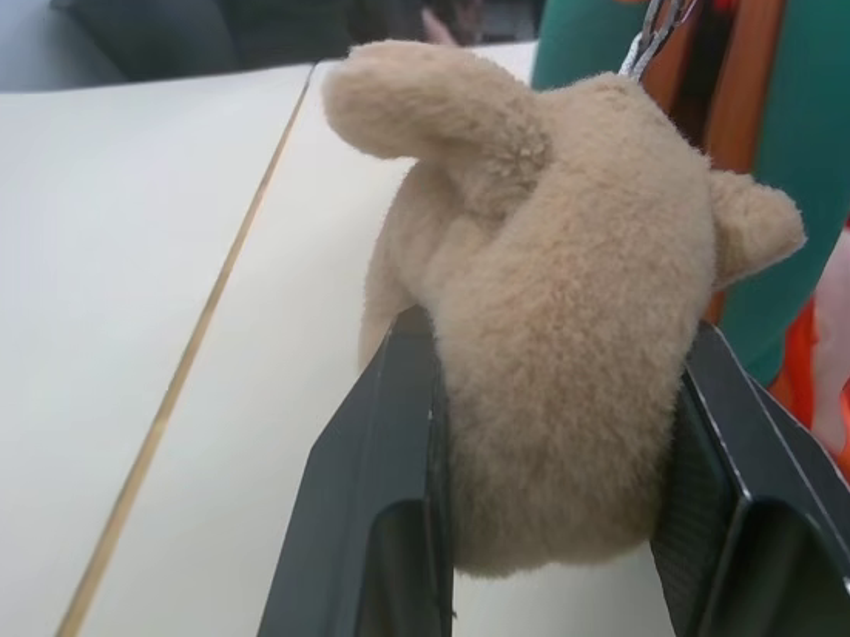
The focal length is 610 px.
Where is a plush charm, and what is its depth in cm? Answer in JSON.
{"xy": [557, 344], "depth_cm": 6.7}
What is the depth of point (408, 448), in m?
0.060
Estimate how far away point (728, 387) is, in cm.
6.5
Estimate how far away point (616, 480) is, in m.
0.067
